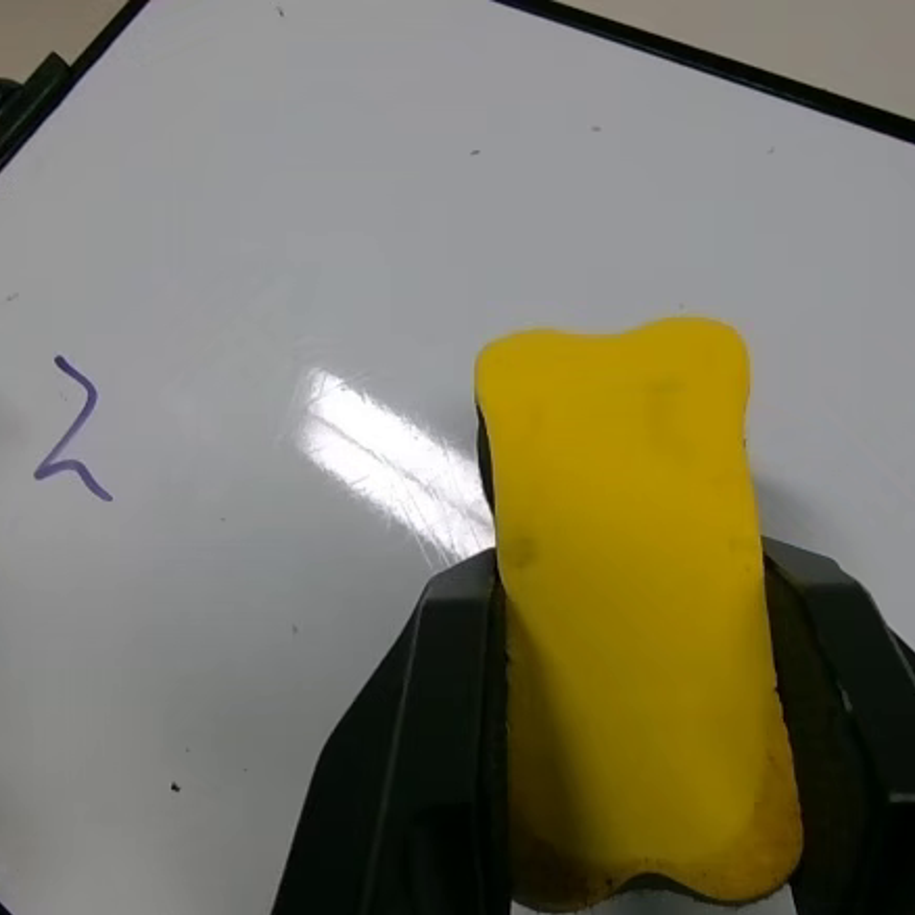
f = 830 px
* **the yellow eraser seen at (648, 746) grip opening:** 1.1 in
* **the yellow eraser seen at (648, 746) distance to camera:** 3.1 in
